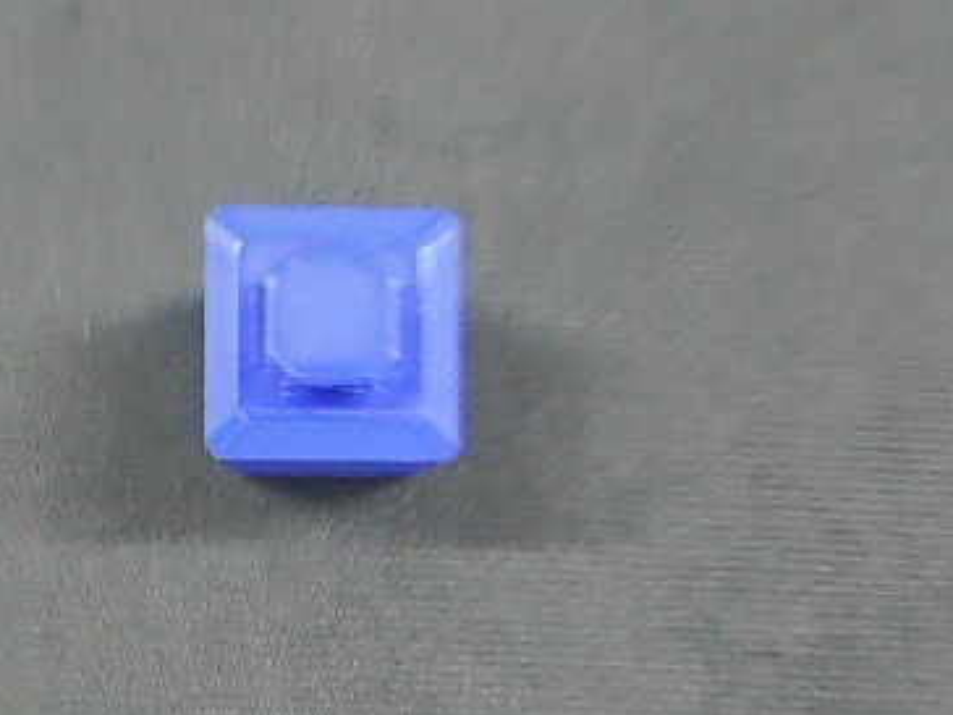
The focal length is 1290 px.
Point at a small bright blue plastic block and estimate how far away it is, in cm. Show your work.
Position in the image: (331, 302)
Edges: (208, 341), (462, 341)
Size in the image = 462 - 208 = 254 px
Actual size ~ 4.6 cm
Distance = focal length * actual size / size in the image = 1290 * 4.6 / 254 = 23.4 cm
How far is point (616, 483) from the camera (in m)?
0.30
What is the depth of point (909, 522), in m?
0.31
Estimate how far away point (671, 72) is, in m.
0.31
